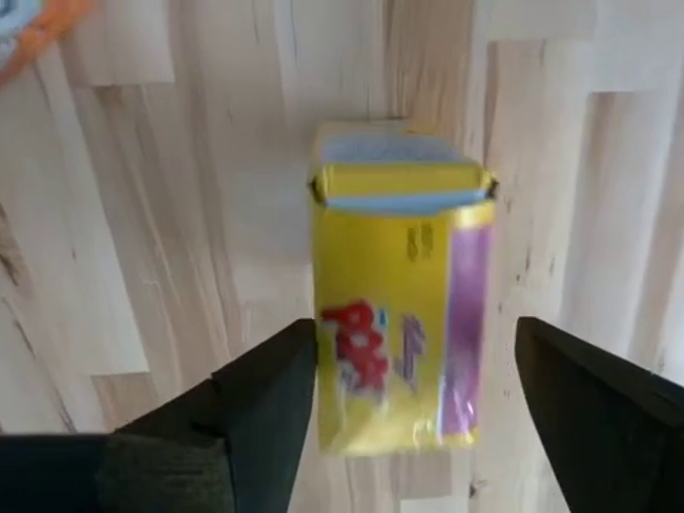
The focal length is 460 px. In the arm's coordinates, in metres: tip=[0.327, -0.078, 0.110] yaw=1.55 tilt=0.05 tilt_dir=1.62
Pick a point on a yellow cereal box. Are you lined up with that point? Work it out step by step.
Yellow cereal box: at (398, 301)
Where the gripper would land: (423, 335)
Gap right in the picture ≈ -0.006 m
Gap up in the picture ≈ 0.013 m
Picture right, in the arm's axes = (cos(yaw), sin(yaw)) = (cos(1.55), sin(1.55)) = (0.021, 1.000)
Picture up, in the arm's axes = (-sin(yaw), cos(yaw)) = (-1.000, 0.021)
Move = gap right * picture right + gap up * picture up = -0.006 * (0.021, 1.000) + 0.013 * (-1.000, 0.021) = (-0.013, -0.006) m
New position = tip + move = (0.327, -0.078) + (-0.013, -0.006) = (0.314, -0.084) m
Length of the move = sqrt((-0.013)^2 + (-0.006)^2) = 0.014 m
Lined up (within 0.02 m)? 0.014 < 0.02, so yes
